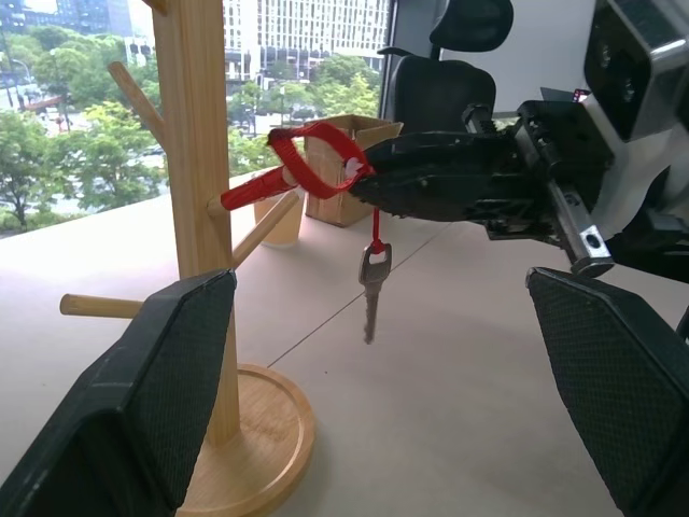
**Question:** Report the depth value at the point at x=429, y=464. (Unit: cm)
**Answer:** around 28.4 cm

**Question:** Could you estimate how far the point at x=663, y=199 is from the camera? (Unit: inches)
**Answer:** around 7.1 in

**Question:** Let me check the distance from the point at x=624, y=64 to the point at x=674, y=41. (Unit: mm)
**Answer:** around 14 mm

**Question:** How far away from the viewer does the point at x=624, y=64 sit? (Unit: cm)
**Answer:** around 13.0 cm

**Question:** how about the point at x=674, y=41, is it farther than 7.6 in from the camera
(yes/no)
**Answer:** no

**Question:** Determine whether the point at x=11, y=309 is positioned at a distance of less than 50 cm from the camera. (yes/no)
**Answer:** yes

